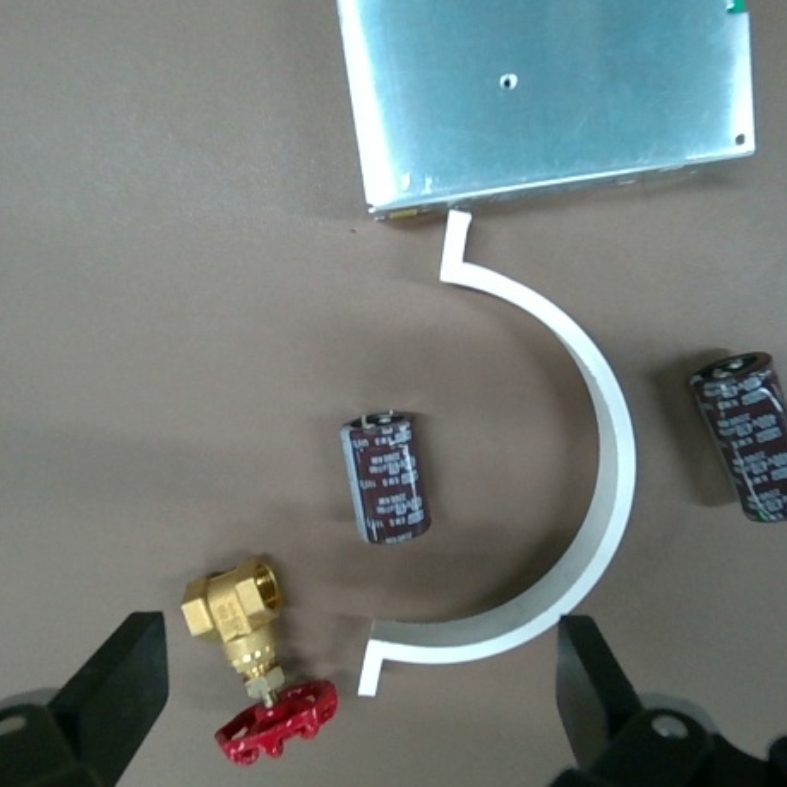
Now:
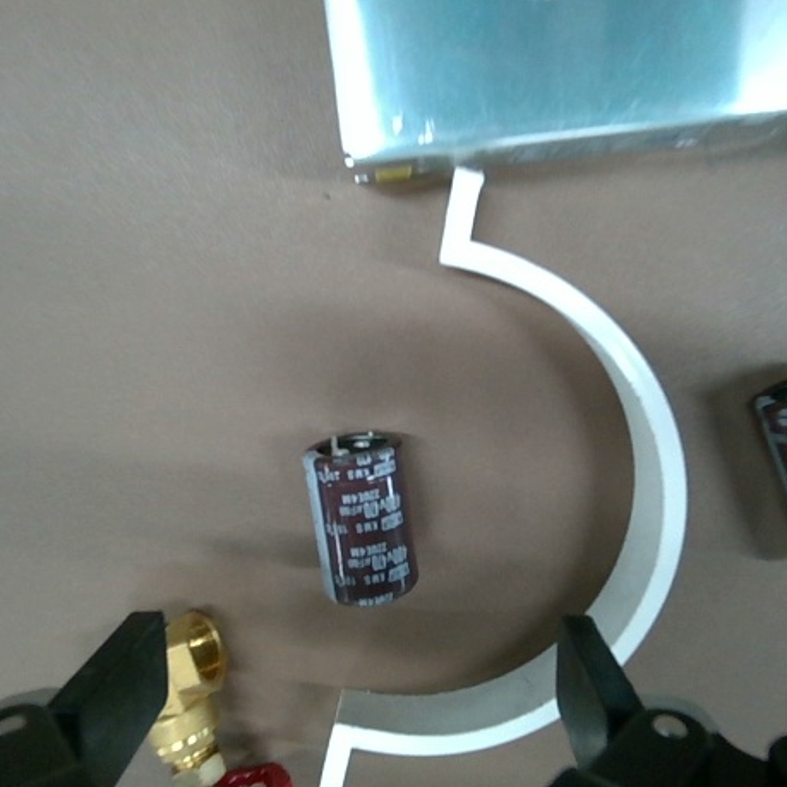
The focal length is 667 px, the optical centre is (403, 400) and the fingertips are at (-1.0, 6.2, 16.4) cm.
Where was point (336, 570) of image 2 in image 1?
[368, 515]
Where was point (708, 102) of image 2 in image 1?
[631, 158]
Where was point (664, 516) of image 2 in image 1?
[618, 473]
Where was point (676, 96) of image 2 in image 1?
[607, 156]
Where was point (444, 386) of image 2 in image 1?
[448, 374]
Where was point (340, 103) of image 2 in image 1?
[363, 168]
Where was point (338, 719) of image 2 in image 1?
[371, 637]
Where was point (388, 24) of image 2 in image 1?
[398, 112]
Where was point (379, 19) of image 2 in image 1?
[392, 109]
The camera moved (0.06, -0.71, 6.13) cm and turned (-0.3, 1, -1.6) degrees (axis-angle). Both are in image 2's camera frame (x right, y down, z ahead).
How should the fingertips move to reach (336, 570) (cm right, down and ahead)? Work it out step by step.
Same point in image 1: (368, 515)
Lens distortion: small
Corrected for the turn = (368, 515) rotated by (0.3, -1, 1.6) degrees = (353, 510)
Parallax in y = 510 − 570 = -60 px
Pixels from centre = 510 − 400 = 110 px
Depth = (focal length × move down − pixels from centre × move ahead) ÷ parallax = (667 × (-0.71) − 110 × 6.13) ÷ (-60) = (-473.57 − 674.3) ÷ (-60) = -1147.87 ÷ (-60) = 19.1 cm
Right of the camera = (x − centre x) × depth ÷ focal length = (336 − 403) × 19.1 ÷ 667 = -1.9 cm
Down from the camera = (y − centre y) × depth ÷ focal length = (570 − 400) × 19.1 ÷ 667 = 4.9 cm
Offset = (right, down, depth) − fingertips = (-1.9, 4.9, 19.1) − (-1.0, 6.2, 16.4) = (-0.9, -1.3, 2.7) cm
Between the fingers? no
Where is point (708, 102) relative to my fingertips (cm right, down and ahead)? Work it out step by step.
Same point in image 1: (631, 158)
Lens distortion: small
Corrected for the turn = (631, 158) rotated by (0.3, -1, 1.6) degrees = (625, 162)
Parallax in x = 625 − 708 = -83 px
Pixels from centre = 625 − 403 = 222 px
Depth = (focal length × move right − pixels from centre × move ahead) ÷ parallax = (667 × 0.06 − 222 × 6.13) ÷ (-83) = (40.02 − 1360.86) ÷ (-83) = -1320.84 ÷ (-83) = 15.9 cm
Right of the camera ≈ 7.4 cm
Down from the camera ≈ -7.2 cm
Offset = (right, down, depth) − fingertips = (7.4, -7.2, 15.9) − (-1.0, 6.2, 16.4) = (8.4, -13.4, -0.5) cm
Between the fingers? no
